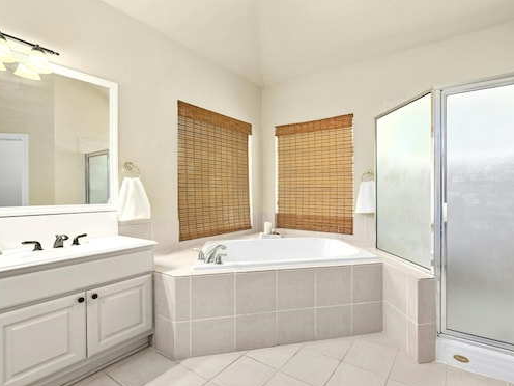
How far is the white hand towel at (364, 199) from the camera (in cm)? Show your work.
Edges: (365, 180), (365, 214)
Actual size: about 34.5 cm
Apparent size = 214 - 180 = 34 px
Focal length: about 270 px
Distance from the camera = focal length * actual size / apparent size = 270 * 34.5 / 34 = 274.0 cm
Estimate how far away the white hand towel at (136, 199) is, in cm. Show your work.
Edges: (134, 177), (134, 220)
Actual size: about 34.2 cm
Apparent size = 220 - 177 = 43 px
Distance from the camera = focal length * actual size / apparent size = 270 * 34.2 / 43 = 214.7 cm
